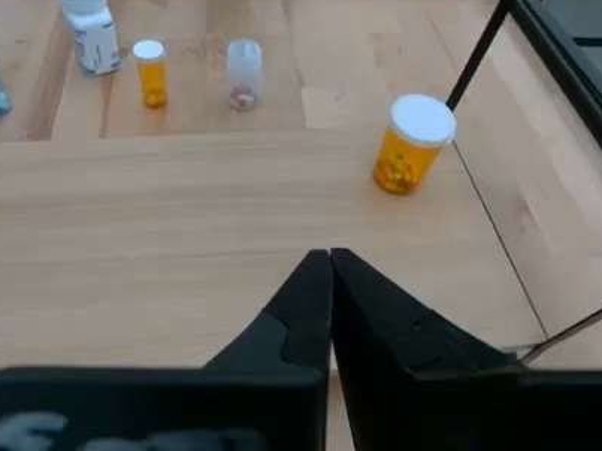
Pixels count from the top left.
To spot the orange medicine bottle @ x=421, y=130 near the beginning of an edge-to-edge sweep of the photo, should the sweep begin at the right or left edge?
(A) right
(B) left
(A)
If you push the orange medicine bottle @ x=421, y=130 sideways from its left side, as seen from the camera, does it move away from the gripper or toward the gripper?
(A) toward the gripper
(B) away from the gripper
(B)
